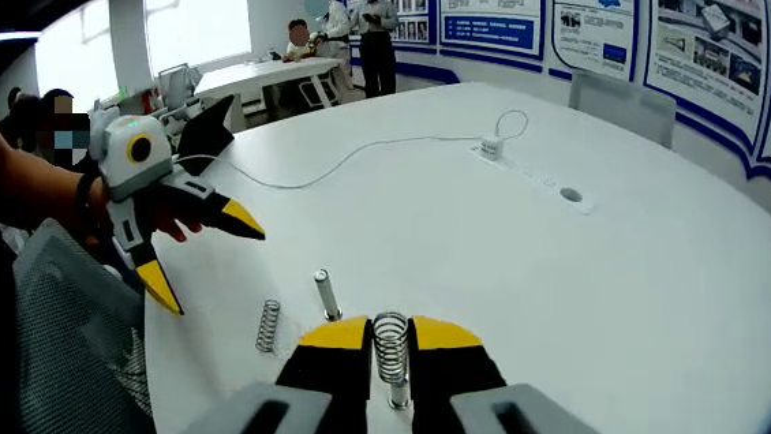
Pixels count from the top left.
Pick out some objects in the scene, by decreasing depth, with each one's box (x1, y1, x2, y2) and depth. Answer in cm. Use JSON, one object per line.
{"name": "white chair", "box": [299, 72, 340, 109], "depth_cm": 233.4}
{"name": "gray mesh chair", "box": [158, 64, 194, 111], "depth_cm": 208.2}
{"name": "white desk", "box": [195, 57, 340, 130], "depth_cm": 187.2}
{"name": "white power adapter", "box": [480, 135, 504, 161], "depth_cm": 48.7}
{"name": "metal pin", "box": [314, 269, 343, 322], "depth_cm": 23.5}
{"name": "metal pin", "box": [389, 378, 411, 411], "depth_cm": 15.3}

